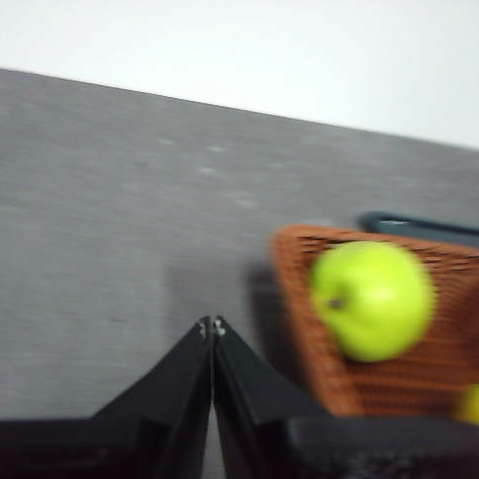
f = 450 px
Which direction, left or right, in the camera's frame, would you tell someone to slide the green apple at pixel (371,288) so it sits level with the gripper side to side?
left
If air were blown at the green apple from the outside inward toward the photo's middle, which way would the green apple be pushed, left or right?
left
